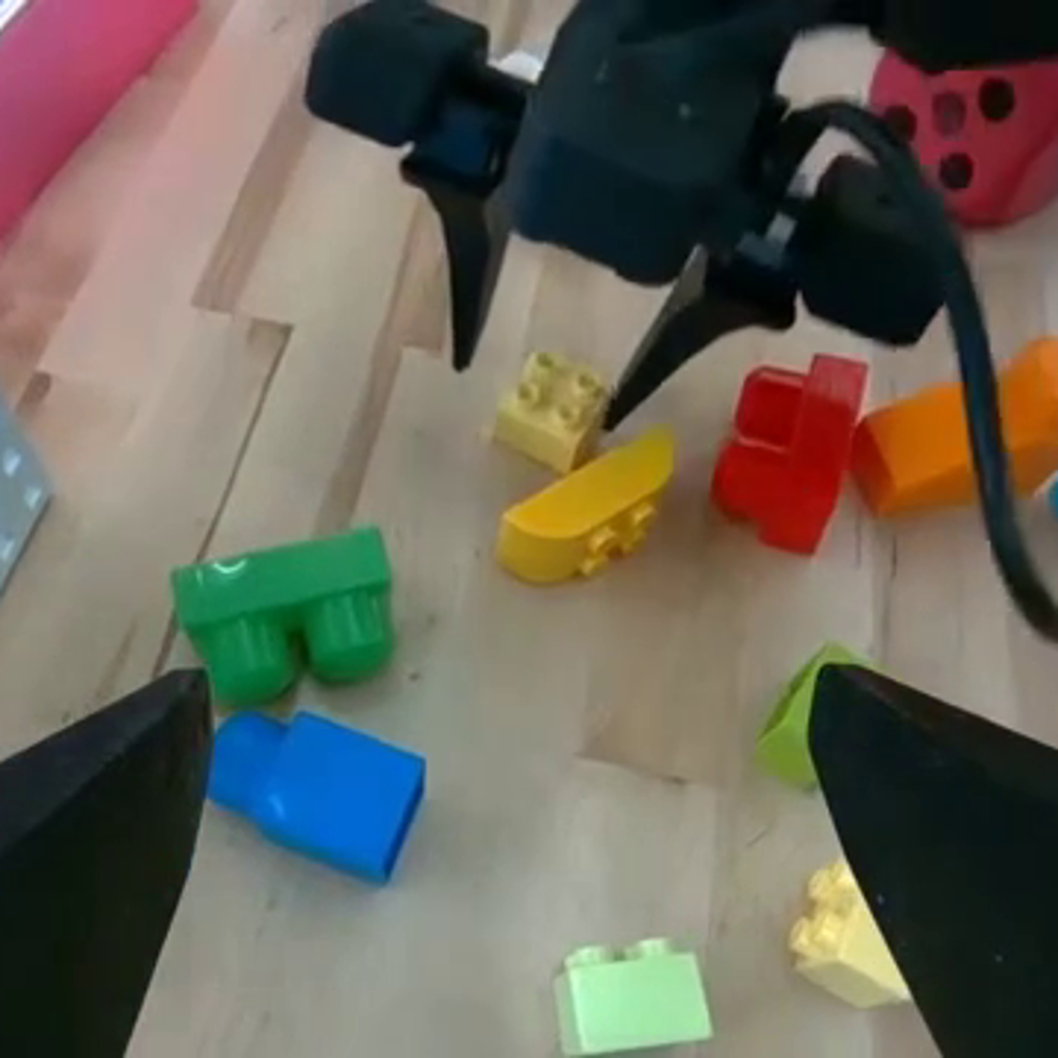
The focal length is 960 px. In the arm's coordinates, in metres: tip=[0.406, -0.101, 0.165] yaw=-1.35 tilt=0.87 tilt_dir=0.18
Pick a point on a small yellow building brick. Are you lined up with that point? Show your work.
Small yellow building brick: pixel (553, 401)
Spot straight below the gripper: (441, 923)
Offset right in the picture ≈ 0.038 m
Offset up in the picture ≈ 0.167 m
Picture right, in the arm's axes = (cos(yaw), sin(yaw)) = (cos(-1.35), sin(-1.35)) = (0.219, -0.976)
Picture up, in the arm's axes = (-sin(yaw), cos(yaw)) = (0.976, 0.219)
Move = offset right × picture right + offset up × picture up = 0.038 × (0.219, -0.976) + 0.167 × (0.976, 0.219) = (0.171, -0.001) m
Target = tip + move = (0.406, -0.101) + (0.171, -0.001) = (0.577, -0.102) m
Length of the move = √(0.171² + (-0.001)²) = 0.171 m
Lined up (within 0.02 m)? 0.171 ≥ 0.02, so no
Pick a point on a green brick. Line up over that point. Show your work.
Green brick: pixel (298, 592)
Spot straight below the gripper: (441, 923)
Offset right in the picture ≈ -0.043 m
Offset up in the picture ≈ 0.087 m
Picture right, in the arm's axes = (cos(yaw), sin(yaw)) = (cos(-1.35), sin(-1.35)) = (0.219, -0.976)
Picture up, in the arm's axes = (-sin(yaw), cos(yaw)) = (0.976, 0.219)
Move = offset right × picture right + offset up × picture up = -0.043 × (0.219, -0.976) + 0.087 × (0.976, 0.219) = (0.075, 0.061) m
Target = tip + move = (0.406, -0.101) + (0.075, 0.061) = (0.481, -0.040) m
Length of the move = √(0.075² + 0.061²) = 0.097 m
Lined up before moving (within 0.02 m)? 0.097 ≥ 0.02, so no
